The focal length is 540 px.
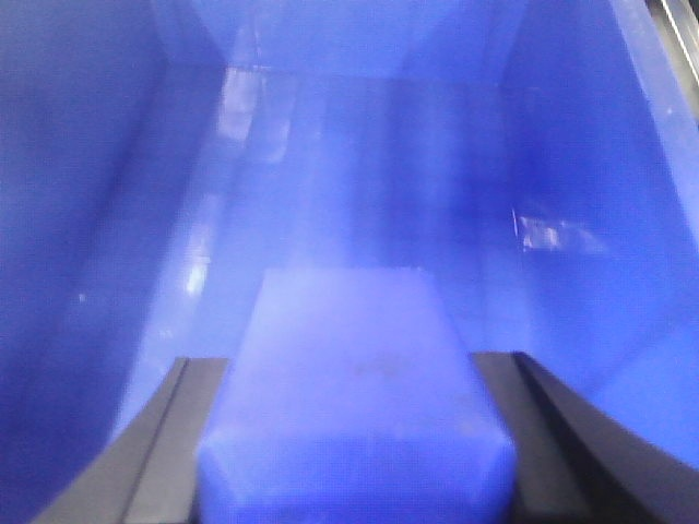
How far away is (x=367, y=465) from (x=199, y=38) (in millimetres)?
484

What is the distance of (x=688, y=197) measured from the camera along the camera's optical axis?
21.8cm

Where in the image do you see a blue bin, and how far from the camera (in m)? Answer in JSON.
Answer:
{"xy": [99, 218], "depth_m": 0.395}

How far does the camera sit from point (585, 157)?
0.306m

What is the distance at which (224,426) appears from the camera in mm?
71

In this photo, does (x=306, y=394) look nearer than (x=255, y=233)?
Yes

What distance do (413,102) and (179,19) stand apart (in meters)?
0.216

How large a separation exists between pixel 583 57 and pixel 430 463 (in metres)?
0.316

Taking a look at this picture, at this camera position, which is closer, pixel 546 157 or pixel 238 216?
pixel 546 157

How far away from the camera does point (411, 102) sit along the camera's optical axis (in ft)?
1.625

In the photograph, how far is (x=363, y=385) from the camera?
0.079m

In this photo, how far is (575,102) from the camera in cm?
32.8

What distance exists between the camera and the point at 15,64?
11.65 inches

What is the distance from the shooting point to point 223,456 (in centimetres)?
6.9

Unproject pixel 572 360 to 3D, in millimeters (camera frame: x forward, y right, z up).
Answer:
(299, 123, -64)

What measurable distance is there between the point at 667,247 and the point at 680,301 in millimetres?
24

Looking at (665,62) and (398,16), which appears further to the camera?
(398,16)

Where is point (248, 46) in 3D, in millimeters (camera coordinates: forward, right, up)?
(487, -90, 178)
